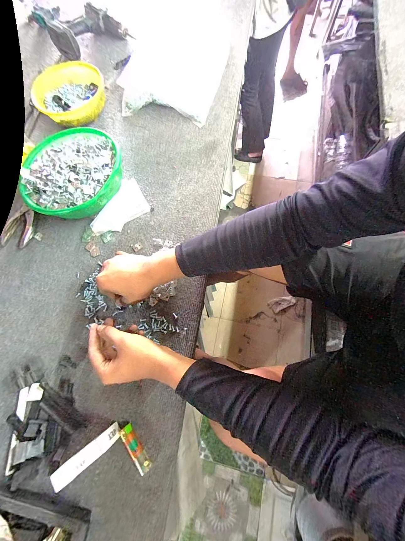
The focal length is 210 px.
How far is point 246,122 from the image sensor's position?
1.53 meters

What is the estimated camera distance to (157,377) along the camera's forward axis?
12.07 inches

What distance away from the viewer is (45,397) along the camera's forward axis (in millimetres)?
391

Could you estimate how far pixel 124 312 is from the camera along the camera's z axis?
441 mm

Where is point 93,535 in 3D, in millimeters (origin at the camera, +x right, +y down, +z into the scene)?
(-179, 433, 338)

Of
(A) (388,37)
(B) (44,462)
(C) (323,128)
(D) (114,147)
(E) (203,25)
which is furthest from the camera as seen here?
(C) (323,128)

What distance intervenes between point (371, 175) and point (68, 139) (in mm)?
578

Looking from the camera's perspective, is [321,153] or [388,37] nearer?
[388,37]

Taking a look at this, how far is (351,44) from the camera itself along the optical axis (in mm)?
1331

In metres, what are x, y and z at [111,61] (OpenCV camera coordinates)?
(-0.284, -0.654, 0.649)

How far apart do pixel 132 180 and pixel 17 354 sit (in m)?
0.46

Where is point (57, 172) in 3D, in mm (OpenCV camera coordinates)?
(-311, -210, 443)

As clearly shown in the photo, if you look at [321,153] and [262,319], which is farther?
[321,153]

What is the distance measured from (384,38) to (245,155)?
1.04m

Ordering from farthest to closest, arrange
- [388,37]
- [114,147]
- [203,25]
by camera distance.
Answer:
1. [203,25]
2. [388,37]
3. [114,147]

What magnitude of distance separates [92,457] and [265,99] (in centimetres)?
188.7

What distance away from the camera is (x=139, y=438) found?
1.213 ft

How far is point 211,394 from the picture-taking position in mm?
287

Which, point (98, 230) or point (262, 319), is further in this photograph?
point (262, 319)

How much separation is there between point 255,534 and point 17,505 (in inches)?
52.40

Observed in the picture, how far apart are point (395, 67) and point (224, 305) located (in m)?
1.32

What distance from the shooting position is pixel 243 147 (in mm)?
1722

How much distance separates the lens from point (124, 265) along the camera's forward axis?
0.36 metres
